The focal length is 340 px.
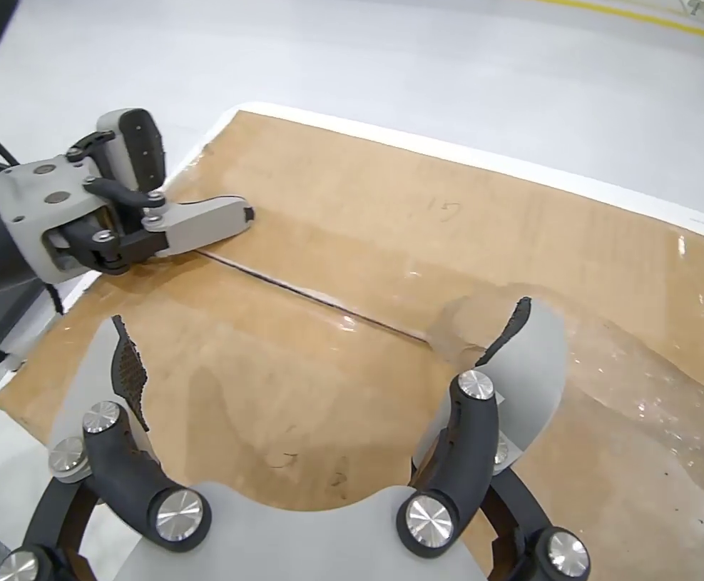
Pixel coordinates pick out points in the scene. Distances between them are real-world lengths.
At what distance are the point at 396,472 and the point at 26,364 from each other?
0.19 metres

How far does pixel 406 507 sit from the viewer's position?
0.06m

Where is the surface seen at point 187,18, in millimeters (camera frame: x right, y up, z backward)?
(-1061, 1745, -2007)

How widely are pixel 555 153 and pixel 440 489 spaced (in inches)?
64.42

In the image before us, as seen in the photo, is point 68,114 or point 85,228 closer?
point 85,228

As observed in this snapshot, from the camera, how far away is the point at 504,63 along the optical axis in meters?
1.68

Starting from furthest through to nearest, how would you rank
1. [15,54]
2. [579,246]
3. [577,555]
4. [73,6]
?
[73,6] → [15,54] → [579,246] → [577,555]

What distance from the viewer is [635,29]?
185.8 cm

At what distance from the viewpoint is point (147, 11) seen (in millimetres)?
2091

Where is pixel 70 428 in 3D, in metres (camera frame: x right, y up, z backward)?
(-0.066, -0.032, -0.073)

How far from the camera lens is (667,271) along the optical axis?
0.18 m

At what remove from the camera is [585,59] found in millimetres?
1706

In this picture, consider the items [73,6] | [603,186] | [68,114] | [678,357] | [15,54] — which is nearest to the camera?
[678,357]

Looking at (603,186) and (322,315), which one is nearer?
(322,315)

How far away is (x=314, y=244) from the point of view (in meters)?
0.19

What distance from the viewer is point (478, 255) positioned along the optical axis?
189mm

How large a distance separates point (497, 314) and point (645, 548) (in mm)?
105

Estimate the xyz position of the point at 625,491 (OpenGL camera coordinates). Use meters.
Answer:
(0.107, -0.079, -0.137)

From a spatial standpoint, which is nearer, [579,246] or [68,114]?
[579,246]

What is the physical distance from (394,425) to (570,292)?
0.11m

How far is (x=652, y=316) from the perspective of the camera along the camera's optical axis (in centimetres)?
17.3

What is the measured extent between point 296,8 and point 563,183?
2343 mm

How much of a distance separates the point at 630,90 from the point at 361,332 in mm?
2143
